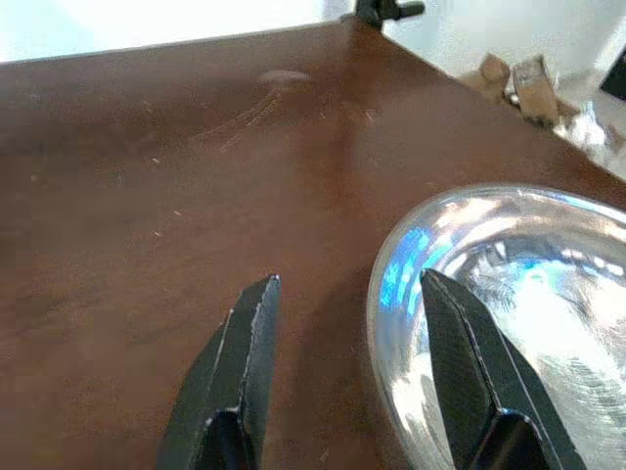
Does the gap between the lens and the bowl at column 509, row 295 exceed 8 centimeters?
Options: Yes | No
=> Yes
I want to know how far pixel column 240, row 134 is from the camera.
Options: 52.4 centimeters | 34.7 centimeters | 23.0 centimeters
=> 34.7 centimeters
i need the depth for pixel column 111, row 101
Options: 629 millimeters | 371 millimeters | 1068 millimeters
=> 371 millimeters
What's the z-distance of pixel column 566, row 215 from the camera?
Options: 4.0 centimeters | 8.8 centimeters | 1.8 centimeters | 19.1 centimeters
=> 19.1 centimeters
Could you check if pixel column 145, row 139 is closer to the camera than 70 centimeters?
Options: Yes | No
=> Yes
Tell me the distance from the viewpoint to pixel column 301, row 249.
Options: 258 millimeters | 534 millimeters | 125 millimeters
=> 258 millimeters
